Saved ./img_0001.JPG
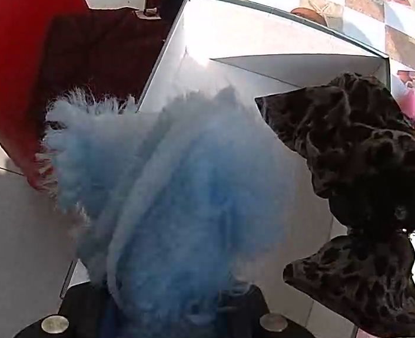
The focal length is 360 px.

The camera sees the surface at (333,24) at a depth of 0.44 m.
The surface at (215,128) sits 0.08 m from the camera.
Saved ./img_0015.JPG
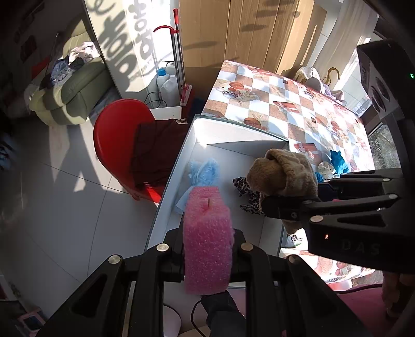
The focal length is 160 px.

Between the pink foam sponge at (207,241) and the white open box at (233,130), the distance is 0.30 m.
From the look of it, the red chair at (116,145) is 0.53 m from the camera.
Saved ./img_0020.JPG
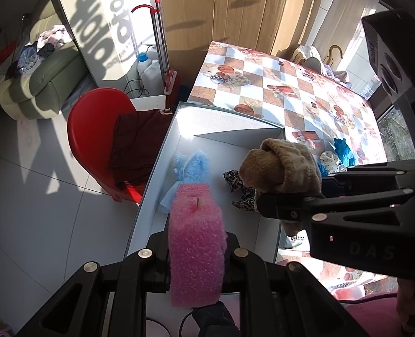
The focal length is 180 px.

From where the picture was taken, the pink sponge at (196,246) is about 0.06 m away.
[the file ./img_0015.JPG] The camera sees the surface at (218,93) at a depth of 0.47 m.
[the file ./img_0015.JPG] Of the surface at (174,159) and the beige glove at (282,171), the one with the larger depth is the surface at (174,159).
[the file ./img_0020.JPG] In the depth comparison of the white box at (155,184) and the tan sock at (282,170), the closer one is the tan sock.
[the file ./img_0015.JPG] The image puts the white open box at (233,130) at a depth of 0.32 m.
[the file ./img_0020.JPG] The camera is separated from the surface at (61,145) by 0.97 m.
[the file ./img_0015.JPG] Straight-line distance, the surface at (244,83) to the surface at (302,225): 0.57 m.
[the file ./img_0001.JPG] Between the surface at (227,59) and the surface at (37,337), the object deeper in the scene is the surface at (227,59).
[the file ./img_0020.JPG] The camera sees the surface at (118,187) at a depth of 0.62 m.
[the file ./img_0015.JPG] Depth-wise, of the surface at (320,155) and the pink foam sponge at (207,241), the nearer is the pink foam sponge at (207,241).
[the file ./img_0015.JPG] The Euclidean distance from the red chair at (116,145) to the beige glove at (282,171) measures 0.59 m.
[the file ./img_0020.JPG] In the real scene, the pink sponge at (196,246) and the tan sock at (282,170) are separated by 0.07 m, point to point.
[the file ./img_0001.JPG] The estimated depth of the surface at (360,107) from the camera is 0.12 m.
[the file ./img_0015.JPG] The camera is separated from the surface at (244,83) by 0.50 m.
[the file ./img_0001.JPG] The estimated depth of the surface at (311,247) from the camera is 0.34 m.
